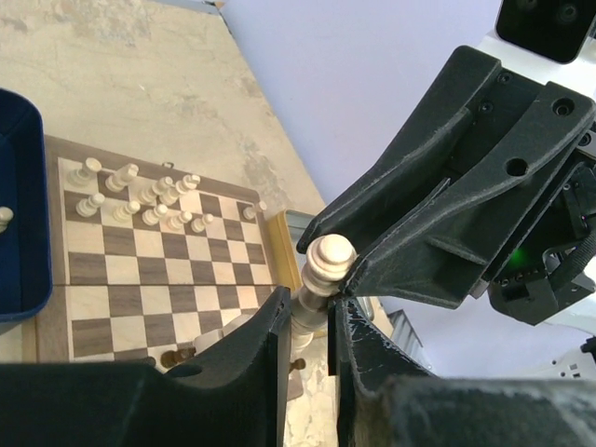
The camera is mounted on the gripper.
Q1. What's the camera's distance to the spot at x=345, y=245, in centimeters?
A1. 12.1

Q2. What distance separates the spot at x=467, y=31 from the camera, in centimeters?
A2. 62.8

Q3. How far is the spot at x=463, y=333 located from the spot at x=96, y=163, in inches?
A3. 29.3

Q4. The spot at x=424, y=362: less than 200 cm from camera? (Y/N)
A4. Y

